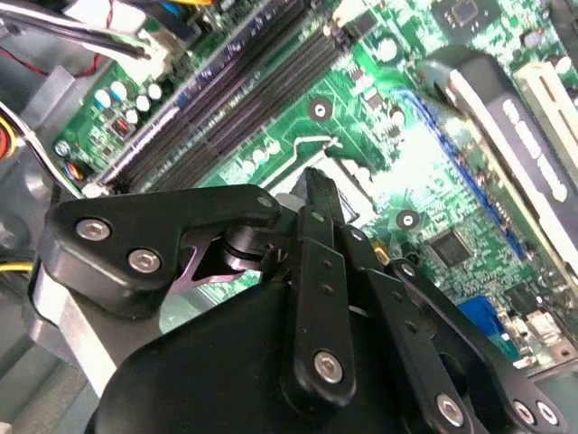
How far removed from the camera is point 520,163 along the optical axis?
103 mm

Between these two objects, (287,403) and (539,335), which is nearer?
(287,403)

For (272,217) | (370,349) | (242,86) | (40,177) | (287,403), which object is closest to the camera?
(287,403)

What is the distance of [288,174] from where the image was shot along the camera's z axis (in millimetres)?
186

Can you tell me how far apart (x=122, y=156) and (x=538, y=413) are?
0.176 metres

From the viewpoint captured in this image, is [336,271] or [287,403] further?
[336,271]

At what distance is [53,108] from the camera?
18.9 cm

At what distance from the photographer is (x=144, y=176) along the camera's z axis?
0.191 metres

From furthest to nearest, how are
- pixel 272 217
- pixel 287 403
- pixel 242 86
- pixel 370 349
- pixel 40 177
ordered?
pixel 40 177 > pixel 242 86 > pixel 272 217 > pixel 370 349 > pixel 287 403

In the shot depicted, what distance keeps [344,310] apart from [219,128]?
0.124m

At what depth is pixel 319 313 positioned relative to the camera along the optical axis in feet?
0.248

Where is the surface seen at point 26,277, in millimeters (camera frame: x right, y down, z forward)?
(-188, 45, 254)

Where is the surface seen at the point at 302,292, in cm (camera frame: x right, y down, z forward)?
(0.3, 1.7, 7.9)

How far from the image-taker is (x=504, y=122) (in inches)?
3.90

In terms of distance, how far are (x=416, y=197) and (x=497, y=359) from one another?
0.106 m

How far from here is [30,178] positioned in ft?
0.708

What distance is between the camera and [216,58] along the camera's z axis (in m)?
0.137

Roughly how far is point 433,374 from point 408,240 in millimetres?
132

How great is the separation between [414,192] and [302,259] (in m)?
0.115

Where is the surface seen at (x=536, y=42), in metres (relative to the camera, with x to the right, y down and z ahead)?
(0.103, -0.072, 0.147)

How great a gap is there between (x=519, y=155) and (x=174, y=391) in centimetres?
10.7

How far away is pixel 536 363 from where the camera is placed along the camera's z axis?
0.185 meters

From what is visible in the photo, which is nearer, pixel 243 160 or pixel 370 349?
pixel 370 349
